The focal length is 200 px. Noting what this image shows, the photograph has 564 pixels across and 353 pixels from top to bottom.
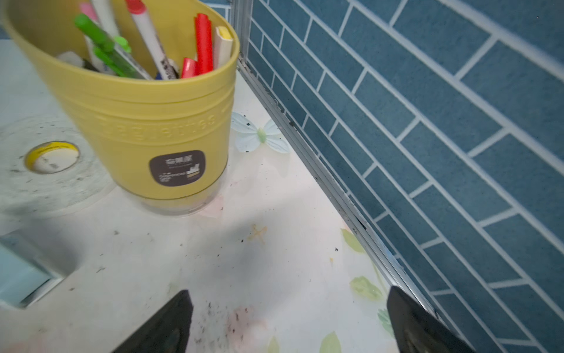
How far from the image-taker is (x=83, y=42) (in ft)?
0.45

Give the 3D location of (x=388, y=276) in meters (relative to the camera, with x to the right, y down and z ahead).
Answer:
(0.145, 0.123, 0.278)

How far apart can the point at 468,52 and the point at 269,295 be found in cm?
29.8

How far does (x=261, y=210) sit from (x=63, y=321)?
19.2 centimetres

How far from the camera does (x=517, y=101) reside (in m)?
0.17

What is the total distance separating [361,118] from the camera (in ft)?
0.99

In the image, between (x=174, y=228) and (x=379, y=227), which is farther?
(x=379, y=227)

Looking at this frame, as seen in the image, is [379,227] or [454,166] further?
[379,227]

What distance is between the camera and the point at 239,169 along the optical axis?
28.2 centimetres

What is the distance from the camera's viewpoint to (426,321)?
0.07 metres

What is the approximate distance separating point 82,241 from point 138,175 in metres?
0.10

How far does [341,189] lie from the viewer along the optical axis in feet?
1.25

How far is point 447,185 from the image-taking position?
237 mm

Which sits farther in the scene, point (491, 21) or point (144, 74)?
point (491, 21)

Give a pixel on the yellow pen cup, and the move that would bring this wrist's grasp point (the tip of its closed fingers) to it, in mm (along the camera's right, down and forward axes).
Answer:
(158,122), offset (-77, -85, 24)

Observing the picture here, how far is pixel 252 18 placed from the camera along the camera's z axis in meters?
0.44

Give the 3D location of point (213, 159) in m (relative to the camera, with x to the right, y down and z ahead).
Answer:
(-0.064, -0.019, 0.176)

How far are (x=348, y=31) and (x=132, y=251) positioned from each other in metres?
0.36
